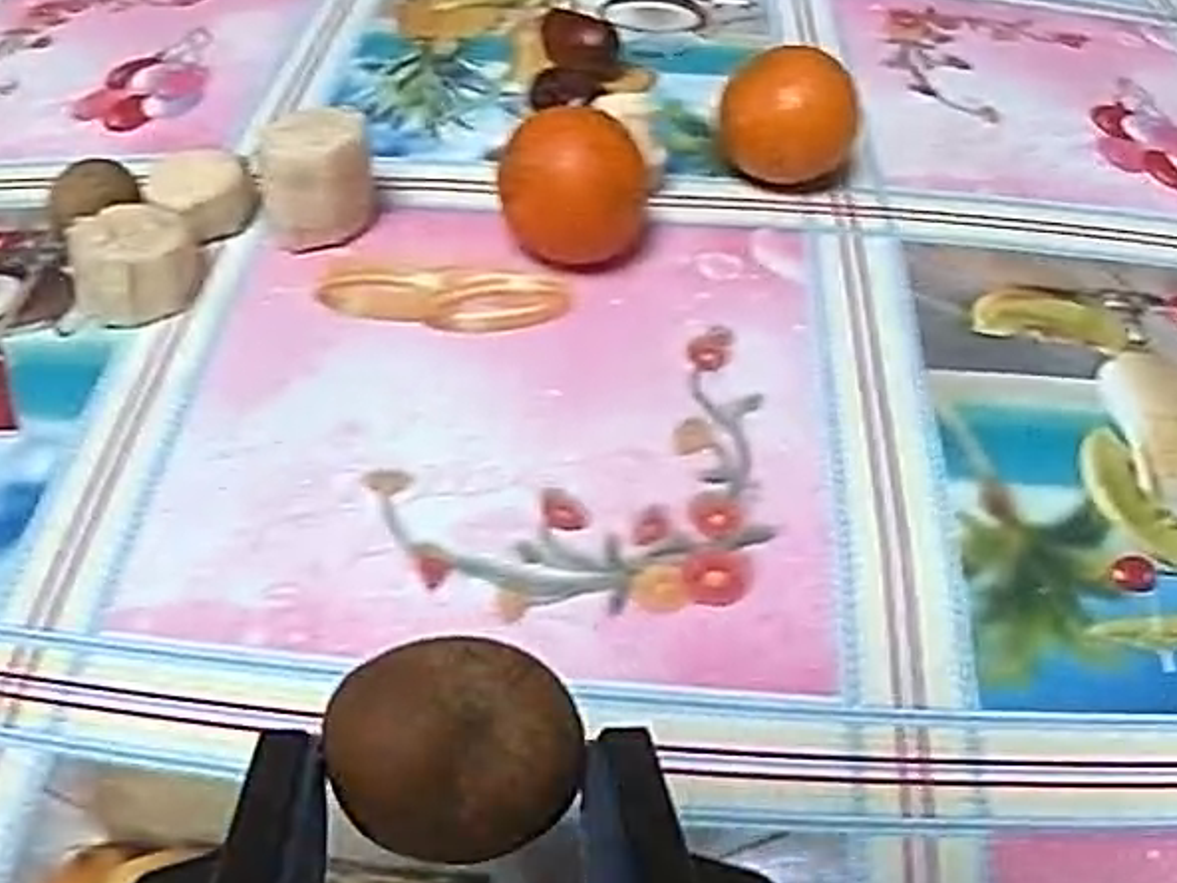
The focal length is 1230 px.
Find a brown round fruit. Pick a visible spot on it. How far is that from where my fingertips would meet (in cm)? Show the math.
Where the fingertips would meet: at (452, 801), depth ≈ 12.9 cm
Brown round fruit: at (452, 744), depth ≈ 11.3 cm
Forward = object depth - fingertip depth = 11.3 - 12.9 = -1.6 cm
Right of the fingertips ≈ 0.0 cm
Down from the fingertips ≈ -1.0 cm
Straight-line distance = √(forward² + right² + down²) = √((-1.6)² + 0.0² + (-1.0)²) = 1.9 cm
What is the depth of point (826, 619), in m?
0.192
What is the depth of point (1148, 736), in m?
0.169
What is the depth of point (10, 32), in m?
0.379
